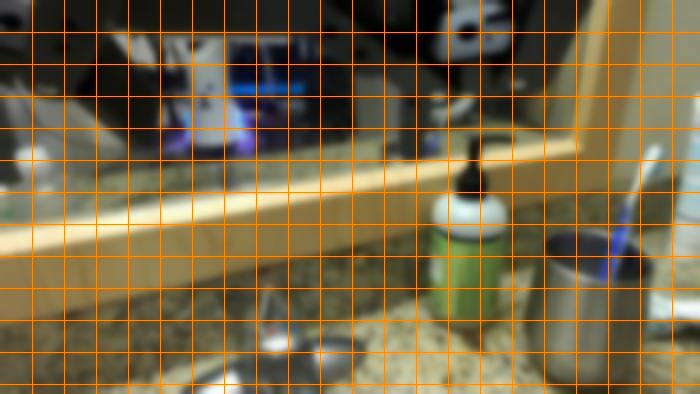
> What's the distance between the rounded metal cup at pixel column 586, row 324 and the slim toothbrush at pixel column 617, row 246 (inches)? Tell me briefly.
roughly 2.7 inches
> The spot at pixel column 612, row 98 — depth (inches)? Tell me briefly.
Around 18.3 inches.
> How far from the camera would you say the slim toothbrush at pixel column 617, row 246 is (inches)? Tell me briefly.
I'd say 13.5 inches.
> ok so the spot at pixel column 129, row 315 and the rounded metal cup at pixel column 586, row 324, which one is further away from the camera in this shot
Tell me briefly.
That would be the spot at pixel column 129, row 315.
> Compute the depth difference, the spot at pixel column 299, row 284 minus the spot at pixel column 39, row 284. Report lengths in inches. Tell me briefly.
Around 3.2 inches deeper.
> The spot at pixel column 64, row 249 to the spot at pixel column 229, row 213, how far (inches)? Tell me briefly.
Around 4.7 inches.
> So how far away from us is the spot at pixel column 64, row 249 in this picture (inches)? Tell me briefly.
It's roughly 13.1 inches from the lens.
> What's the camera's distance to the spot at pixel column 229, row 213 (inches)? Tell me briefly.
Its depth is about 14.4 inches.
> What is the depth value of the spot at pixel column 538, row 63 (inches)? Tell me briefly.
Roughly 3.8 inches.
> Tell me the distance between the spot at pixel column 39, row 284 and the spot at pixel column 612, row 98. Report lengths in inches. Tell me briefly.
I'd say 21.7 inches.
